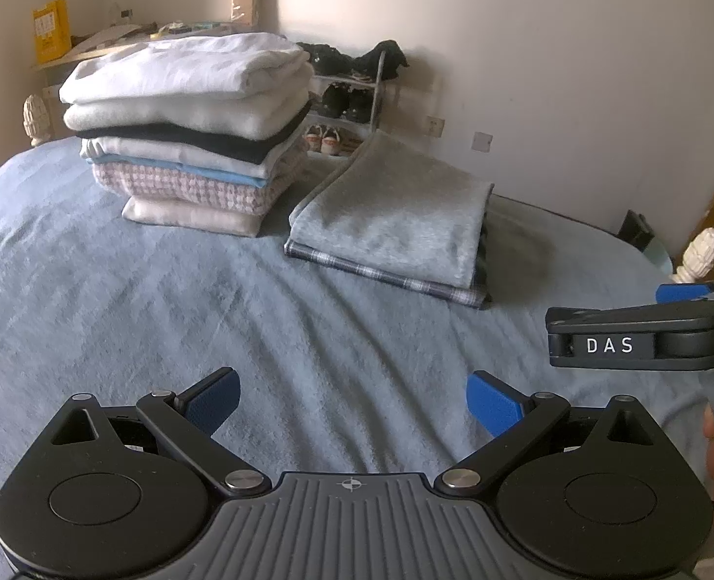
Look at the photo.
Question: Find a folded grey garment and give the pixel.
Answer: 395,214

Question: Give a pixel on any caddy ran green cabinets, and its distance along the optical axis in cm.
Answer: The camera can't see the caddy ran green cabinets from here.

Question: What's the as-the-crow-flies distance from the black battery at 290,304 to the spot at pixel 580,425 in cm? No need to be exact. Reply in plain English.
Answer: I can't find the black battery in this picture.

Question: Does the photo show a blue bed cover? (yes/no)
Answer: Yes

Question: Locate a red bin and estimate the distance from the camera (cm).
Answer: I can't tell, because I don't see any red bin.

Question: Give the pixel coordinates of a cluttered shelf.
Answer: 122,38

